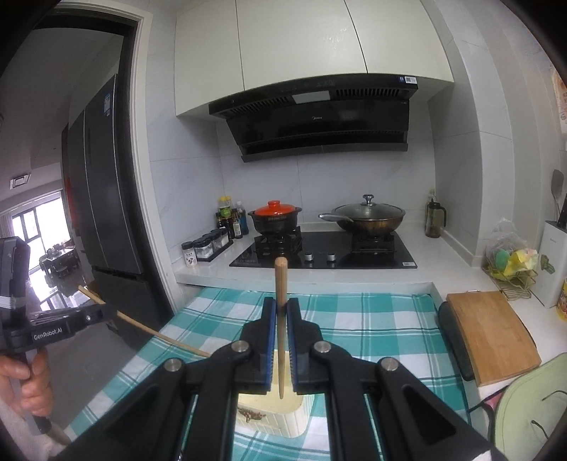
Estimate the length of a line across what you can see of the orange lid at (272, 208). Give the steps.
Physical size ≈ 16.9 cm
Edges: (259, 208), (295, 208)
Size in the image = 295 − 259 = 36 px
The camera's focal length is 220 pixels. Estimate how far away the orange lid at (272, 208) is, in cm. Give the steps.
Distance = focal length × physical size / size in the image = 220 × 16.9 / 36 = 103.3 cm
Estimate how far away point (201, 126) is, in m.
1.036
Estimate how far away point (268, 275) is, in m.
0.792
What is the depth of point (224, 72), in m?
0.702
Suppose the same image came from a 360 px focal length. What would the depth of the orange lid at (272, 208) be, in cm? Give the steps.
Distance = focal length × physical size / size in the image = 360 × 16.9 / 36 = 169.0 cm
